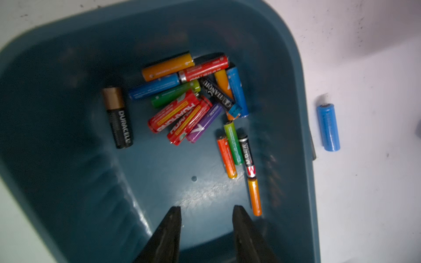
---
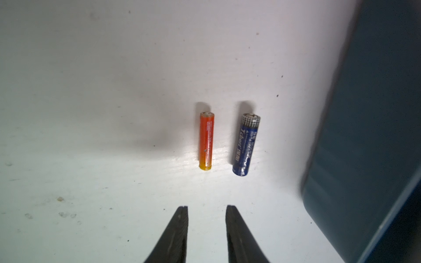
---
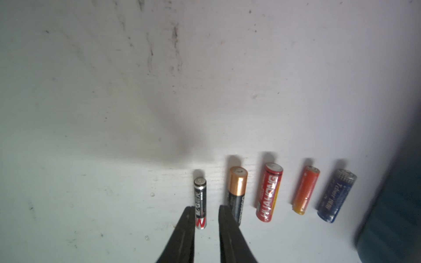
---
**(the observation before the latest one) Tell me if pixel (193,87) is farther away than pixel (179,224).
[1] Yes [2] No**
[1]

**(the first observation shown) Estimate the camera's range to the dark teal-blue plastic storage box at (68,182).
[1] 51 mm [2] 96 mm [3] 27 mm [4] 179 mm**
[2]

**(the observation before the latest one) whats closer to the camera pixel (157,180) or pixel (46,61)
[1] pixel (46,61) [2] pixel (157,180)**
[1]

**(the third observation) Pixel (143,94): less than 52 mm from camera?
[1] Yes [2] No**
[2]

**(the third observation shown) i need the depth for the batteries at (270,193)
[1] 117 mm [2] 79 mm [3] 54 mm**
[1]

